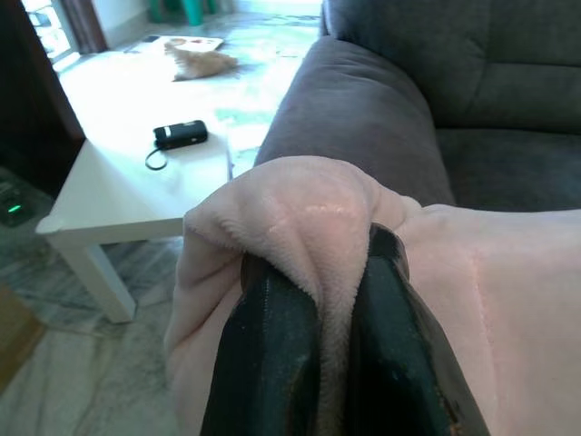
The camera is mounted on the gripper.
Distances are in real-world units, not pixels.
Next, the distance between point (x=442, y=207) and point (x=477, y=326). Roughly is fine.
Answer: 6 cm
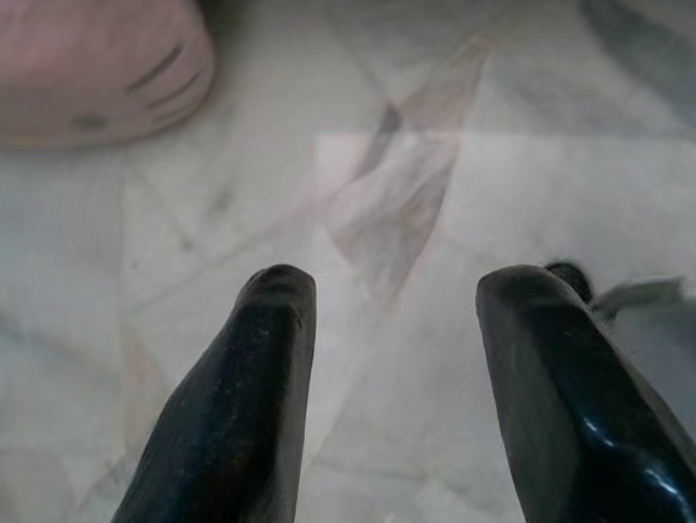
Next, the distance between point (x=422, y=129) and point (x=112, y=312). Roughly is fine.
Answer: 49 cm
